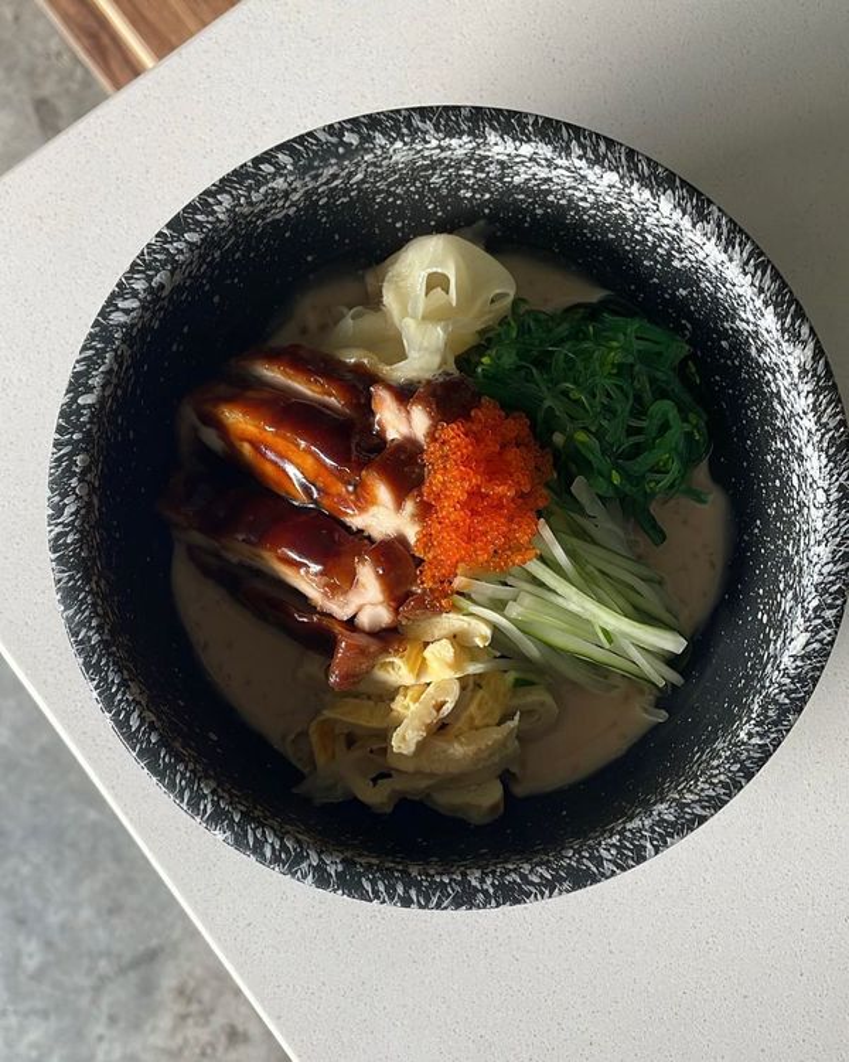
**camera to the glazed chicken slice at pixel (292, 547) distance pls
Roughly is fine. Say it as you would aloud.**
Forty-two centimetres

**Are the camera and the point at (355, 220) separated by more than 60 centimetres? True or false?**
False

**What's the range from the camera to the orange fish roe? Roughly is fine. Say it as you would aloud.**
Forty centimetres

**Less than 20 centimetres between the lens and the green garnish pile? True or false?**
False

**In three-dimensional space, how far apart are the orange fish roe at pixel (480, 497) and the point at (512, 26)? Roughly is fine. Say it as you would aloud.**
Thirteen centimetres

